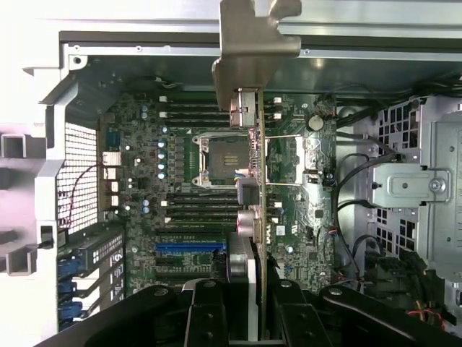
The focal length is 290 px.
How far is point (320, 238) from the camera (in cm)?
38.8
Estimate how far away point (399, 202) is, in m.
0.308
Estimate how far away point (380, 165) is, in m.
0.307
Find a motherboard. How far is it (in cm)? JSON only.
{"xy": [183, 158], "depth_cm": 38.0}
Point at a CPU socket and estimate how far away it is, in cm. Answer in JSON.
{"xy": [224, 151], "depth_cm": 37.9}
